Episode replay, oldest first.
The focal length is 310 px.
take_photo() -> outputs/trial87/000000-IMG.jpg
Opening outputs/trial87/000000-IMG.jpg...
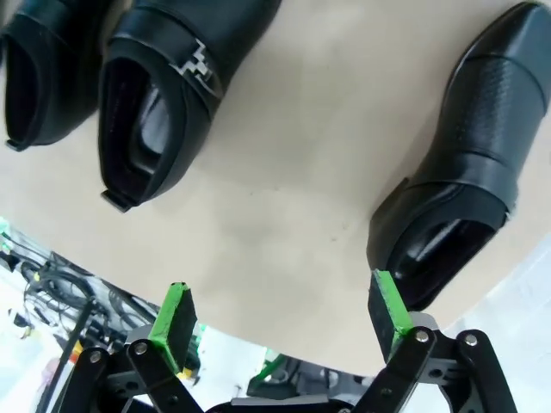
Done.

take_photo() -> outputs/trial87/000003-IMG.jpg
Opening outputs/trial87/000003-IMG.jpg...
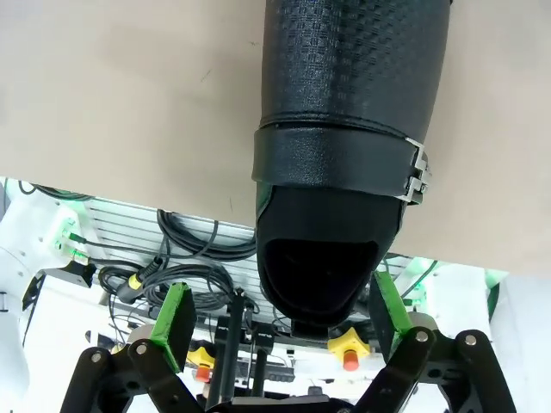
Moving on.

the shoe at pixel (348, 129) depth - 101 millimeters
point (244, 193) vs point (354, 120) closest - point (354, 120)
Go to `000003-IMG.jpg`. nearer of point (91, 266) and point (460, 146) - point (460, 146)
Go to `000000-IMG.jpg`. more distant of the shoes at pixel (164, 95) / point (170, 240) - point (170, 240)
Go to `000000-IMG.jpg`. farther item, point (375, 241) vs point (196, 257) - point (196, 257)
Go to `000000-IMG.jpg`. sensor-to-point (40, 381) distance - 1006 millimeters
